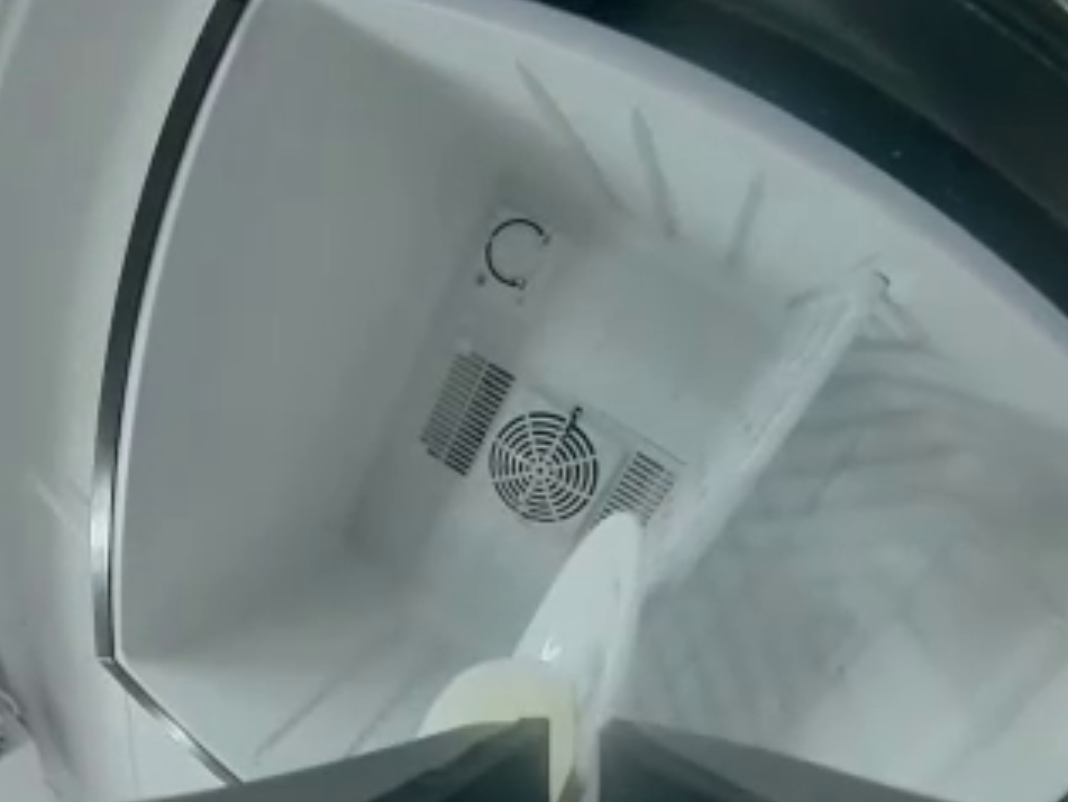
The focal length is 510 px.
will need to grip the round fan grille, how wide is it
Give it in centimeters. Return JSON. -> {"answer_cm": 7.8}
